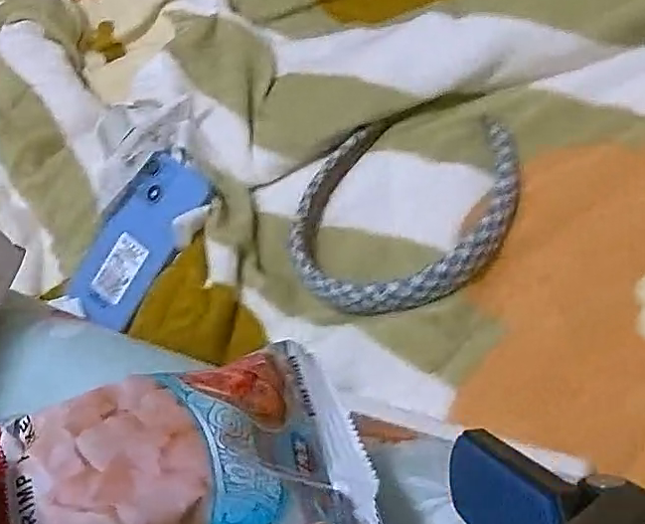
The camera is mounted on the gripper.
Q1. the depth at the shrimp bag near column 183, row 507? (in cm) Just the number.
A1. 11.3

Q2. The blue packet near column 143, row 239 or the grey braided headband near column 411, row 229: which one is nearer the camera?
A2. grey braided headband

Q3. What depth does the camera see pixel column 334, row 36 at? (in cm) Just the number.
A3. 58.2

Q4. Check whether the distance from the camera to pixel column 353, row 366 is below 30 cm. Yes or no?
A4. no

